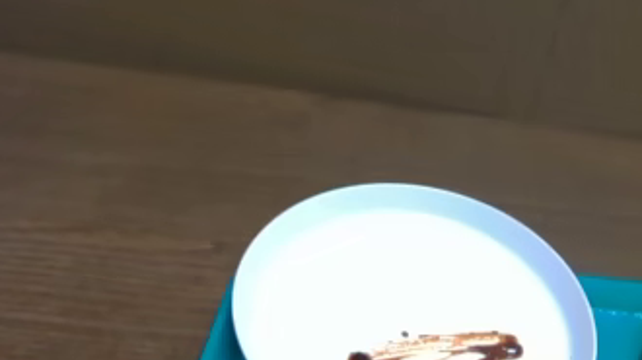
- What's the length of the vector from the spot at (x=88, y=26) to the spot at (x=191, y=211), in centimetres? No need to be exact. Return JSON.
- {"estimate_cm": 27}
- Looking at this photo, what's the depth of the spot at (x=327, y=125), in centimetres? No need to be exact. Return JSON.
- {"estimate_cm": 56}
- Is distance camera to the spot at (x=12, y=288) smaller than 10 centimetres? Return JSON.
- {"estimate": false}
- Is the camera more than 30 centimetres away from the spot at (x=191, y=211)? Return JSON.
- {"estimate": true}
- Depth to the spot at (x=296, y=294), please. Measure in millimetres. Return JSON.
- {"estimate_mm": 338}
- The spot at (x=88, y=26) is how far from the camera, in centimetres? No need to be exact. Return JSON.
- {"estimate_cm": 61}
